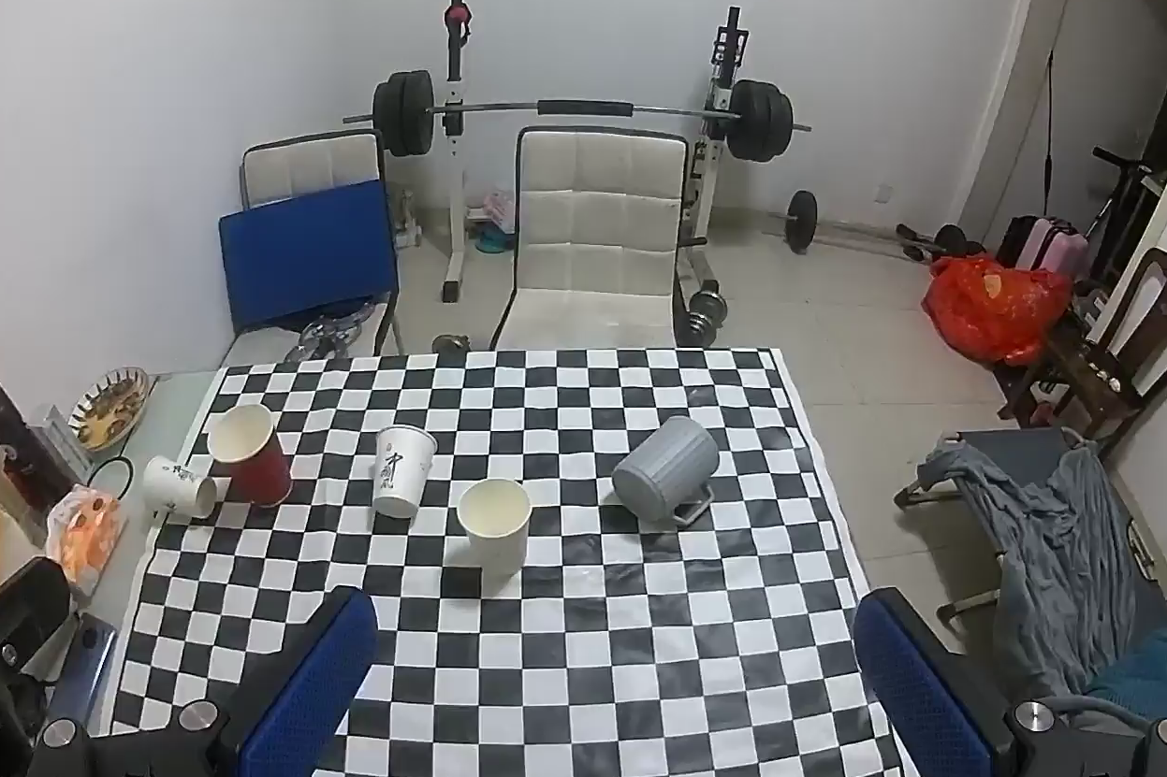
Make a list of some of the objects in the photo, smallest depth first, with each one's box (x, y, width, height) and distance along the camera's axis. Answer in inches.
1. white paper cup: [457, 479, 75, 97]; 21.5 in
2. white paper cup: [142, 456, 76, 63]; 21.8 in
3. red paper cup: [208, 404, 84, 103]; 22.3 in
4. gray mug: [612, 416, 108, 111]; 24.2 in
5. white paper cup: [372, 424, 64, 95]; 24.3 in
6. gray cloth: [919, 440, 229, 259]; 46.2 in
7. white chair: [223, 130, 183, 236]; 47.7 in
8. white chair: [492, 127, 197, 222]; 51.9 in
9. barbell: [343, 70, 468, 92]; 71.1 in
10. red plastic bag: [922, 255, 150, 111]; 76.5 in
11. pink suitcase: [1016, 218, 72, 59]; 79.0 in

